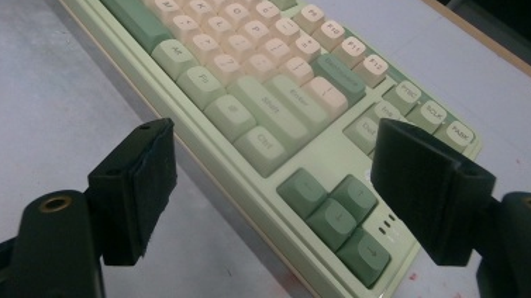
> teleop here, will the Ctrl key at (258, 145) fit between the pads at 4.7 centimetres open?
yes
